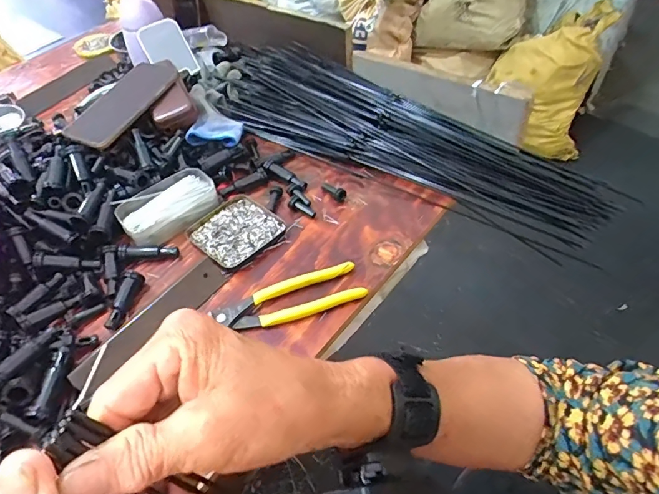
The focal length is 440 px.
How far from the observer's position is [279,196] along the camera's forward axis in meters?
0.58

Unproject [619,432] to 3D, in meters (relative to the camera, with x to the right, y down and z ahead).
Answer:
(0.164, 0.105, 0.249)

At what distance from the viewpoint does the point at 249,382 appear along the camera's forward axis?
0.19 meters

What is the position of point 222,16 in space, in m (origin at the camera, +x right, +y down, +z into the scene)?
(-0.193, -0.415, 0.794)

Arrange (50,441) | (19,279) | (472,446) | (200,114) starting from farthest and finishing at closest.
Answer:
(200,114), (19,279), (472,446), (50,441)

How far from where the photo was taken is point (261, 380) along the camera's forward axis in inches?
7.58

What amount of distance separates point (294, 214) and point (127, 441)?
0.41 meters

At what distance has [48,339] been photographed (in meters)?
0.43

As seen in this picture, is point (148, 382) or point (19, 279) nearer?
point (148, 382)

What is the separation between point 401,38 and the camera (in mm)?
1464

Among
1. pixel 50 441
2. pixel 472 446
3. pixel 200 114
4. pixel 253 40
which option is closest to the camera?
pixel 50 441

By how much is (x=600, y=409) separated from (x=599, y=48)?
1.38m

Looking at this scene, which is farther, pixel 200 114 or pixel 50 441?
pixel 200 114

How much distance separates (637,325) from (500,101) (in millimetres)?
1079

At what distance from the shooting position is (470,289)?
1.34 metres

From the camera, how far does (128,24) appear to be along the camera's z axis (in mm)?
708

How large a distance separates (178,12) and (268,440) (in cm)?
86.4

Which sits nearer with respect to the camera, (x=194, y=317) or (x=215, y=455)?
(x=215, y=455)

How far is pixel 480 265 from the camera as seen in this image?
1279mm

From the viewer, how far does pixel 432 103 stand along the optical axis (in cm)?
62.8

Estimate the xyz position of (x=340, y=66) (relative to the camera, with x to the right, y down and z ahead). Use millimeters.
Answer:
(17, -281, 687)

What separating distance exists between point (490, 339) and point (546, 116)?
0.73 m

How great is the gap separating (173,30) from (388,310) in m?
0.91
